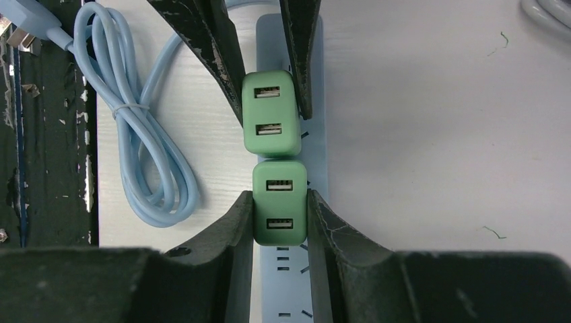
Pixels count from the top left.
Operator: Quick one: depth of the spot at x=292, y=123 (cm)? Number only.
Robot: 13.6
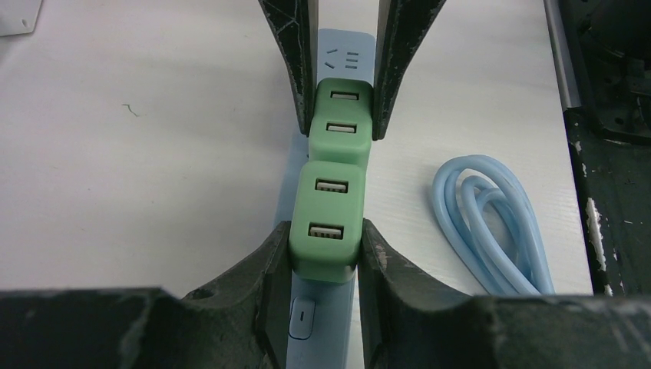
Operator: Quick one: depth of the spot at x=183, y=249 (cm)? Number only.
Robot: 18.7
